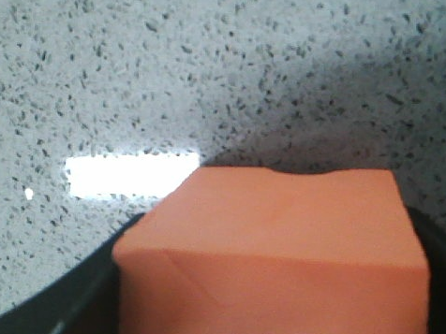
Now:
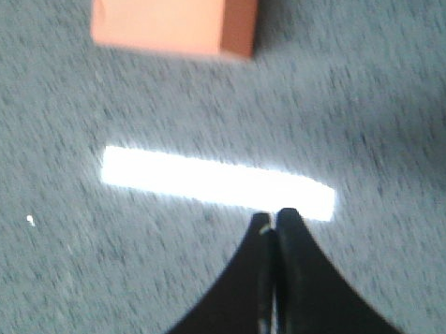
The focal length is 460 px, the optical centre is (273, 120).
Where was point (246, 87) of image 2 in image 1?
out of view
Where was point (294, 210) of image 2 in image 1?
moved
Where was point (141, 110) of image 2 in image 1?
out of view
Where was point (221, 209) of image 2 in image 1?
out of view
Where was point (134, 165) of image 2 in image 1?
out of view
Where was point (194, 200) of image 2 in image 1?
out of view
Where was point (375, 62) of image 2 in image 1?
out of view
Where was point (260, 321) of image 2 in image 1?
on the gripper
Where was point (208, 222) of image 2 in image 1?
out of view
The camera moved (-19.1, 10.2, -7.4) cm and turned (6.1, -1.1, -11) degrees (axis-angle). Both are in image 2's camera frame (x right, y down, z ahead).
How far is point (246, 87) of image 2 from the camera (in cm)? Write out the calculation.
In image 1: out of view, so can't triangulate
Estimated depth ≈ 26.0 cm
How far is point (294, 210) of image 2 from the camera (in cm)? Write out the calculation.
In image 1: it moved, so can't triangulate
Estimated depth ≈ 11.3 cm
